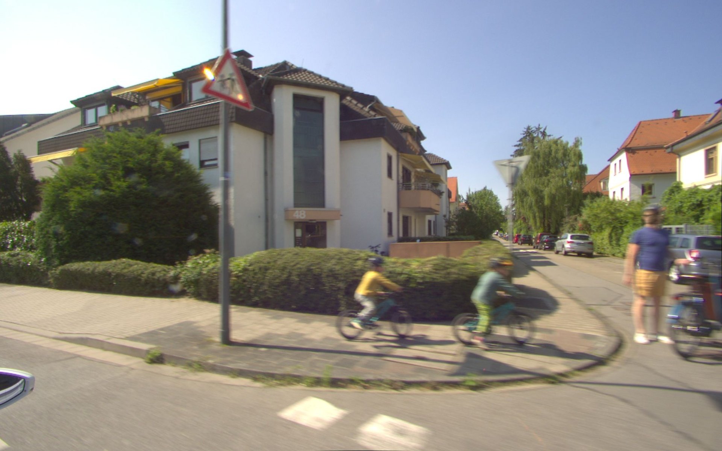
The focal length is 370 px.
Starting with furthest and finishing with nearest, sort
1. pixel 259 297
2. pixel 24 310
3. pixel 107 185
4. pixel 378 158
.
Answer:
1. pixel 378 158
2. pixel 107 185
3. pixel 24 310
4. pixel 259 297

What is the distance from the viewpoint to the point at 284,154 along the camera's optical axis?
15.8 meters

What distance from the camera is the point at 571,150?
155 feet

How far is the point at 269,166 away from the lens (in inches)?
650

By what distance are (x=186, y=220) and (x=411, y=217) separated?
15163 mm

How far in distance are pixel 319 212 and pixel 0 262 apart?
417 inches

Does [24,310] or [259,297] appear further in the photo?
[24,310]

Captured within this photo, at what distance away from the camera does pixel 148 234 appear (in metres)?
10.7

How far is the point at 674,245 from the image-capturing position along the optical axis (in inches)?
204

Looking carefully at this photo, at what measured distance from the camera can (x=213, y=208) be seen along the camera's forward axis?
12.6 m

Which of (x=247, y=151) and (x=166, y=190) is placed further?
(x=247, y=151)

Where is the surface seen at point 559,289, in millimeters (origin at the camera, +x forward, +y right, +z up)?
(9546, 5120, -1432)

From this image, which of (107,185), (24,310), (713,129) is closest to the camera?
(24,310)

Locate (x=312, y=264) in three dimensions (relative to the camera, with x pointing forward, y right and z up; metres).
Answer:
(6.60, -0.87, -0.55)

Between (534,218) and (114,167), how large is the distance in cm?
4633

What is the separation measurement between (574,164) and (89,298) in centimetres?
5256

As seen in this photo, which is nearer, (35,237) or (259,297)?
(259,297)

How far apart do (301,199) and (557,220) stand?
41.9m

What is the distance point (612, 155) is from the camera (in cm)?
4315

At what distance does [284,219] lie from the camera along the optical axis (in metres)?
15.9

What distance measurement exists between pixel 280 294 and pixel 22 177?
20.4m

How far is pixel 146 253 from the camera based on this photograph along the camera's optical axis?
10.6 metres

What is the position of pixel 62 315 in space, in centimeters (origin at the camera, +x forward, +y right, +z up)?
(726, -588, -157)
